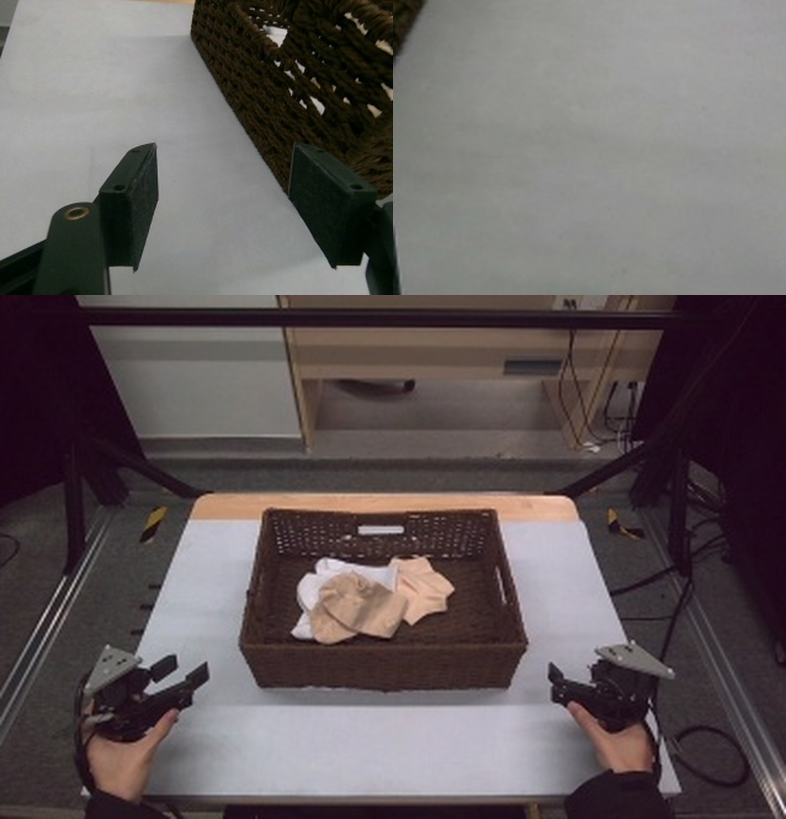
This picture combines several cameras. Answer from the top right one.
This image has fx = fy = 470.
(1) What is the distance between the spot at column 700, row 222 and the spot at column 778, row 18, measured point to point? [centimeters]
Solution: approx 13.2 cm
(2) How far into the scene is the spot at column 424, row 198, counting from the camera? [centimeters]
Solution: Close to 15.8 cm.
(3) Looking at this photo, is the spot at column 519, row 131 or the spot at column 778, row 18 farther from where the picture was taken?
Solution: The spot at column 778, row 18 is farther.
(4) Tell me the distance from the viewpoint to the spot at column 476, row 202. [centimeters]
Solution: It's roughly 15.9 cm from the lens.
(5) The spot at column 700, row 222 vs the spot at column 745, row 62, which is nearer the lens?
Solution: The spot at column 700, row 222 is closer to the camera.
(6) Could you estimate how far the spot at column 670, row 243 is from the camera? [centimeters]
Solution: 15.3 cm, roughly.
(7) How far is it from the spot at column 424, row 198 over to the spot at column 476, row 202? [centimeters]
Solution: They're about 1.8 cm apart.
